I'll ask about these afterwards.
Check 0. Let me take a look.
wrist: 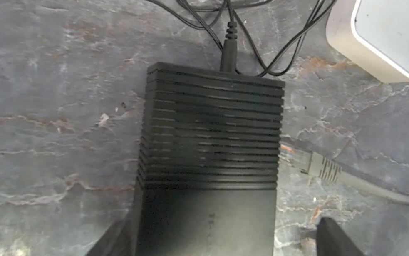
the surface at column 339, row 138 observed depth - 18.7 centimetres
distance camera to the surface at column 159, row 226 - 12.6 centimetres
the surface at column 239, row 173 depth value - 13.6 centimetres
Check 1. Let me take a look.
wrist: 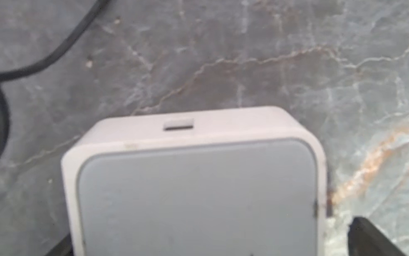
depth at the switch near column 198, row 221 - 8.0 centimetres
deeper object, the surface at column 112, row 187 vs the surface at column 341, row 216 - the surface at column 341, row 216
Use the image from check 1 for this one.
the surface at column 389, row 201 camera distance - 10.9 centimetres
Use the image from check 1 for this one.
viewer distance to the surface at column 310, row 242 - 8.4 centimetres
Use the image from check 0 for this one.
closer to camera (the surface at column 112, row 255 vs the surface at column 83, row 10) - the surface at column 112, row 255
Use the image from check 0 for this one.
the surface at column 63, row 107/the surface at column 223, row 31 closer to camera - the surface at column 63, row 107
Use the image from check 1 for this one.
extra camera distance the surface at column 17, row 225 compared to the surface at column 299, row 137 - 3.0 centimetres
